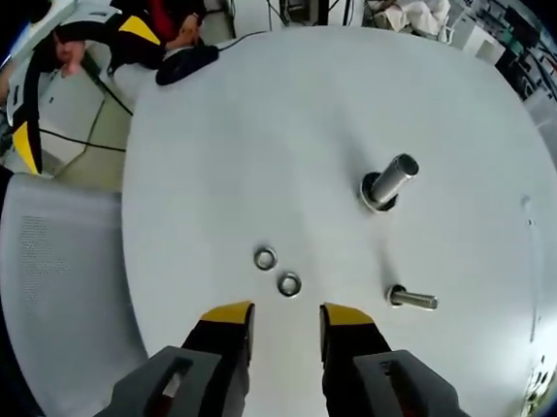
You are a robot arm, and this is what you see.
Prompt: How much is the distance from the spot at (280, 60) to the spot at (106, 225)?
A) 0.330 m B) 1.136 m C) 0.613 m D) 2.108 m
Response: A

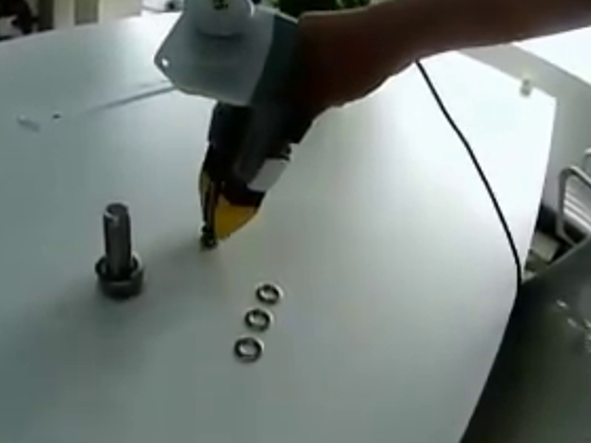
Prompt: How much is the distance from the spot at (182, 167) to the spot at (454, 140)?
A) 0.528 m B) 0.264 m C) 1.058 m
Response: A

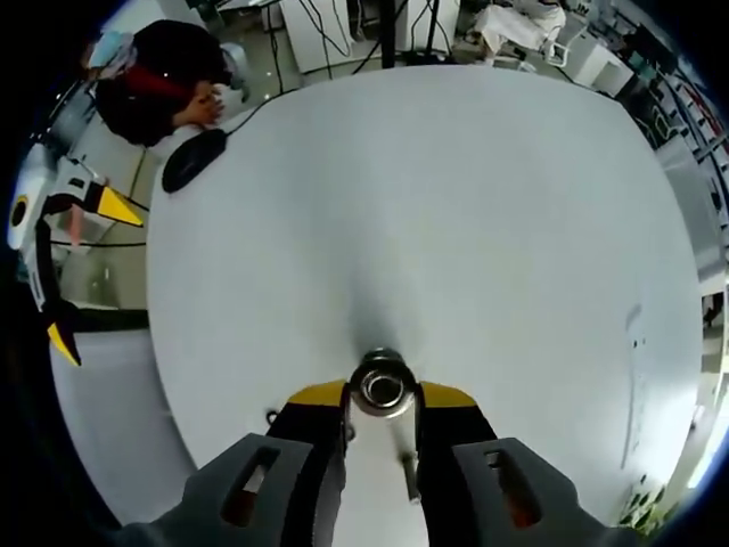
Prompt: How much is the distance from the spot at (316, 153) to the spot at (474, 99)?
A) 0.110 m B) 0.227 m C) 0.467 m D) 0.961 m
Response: B

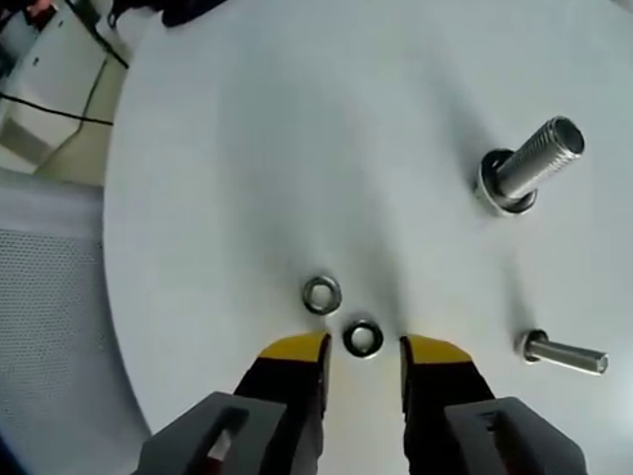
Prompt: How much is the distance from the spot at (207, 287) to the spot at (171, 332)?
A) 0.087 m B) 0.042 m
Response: B

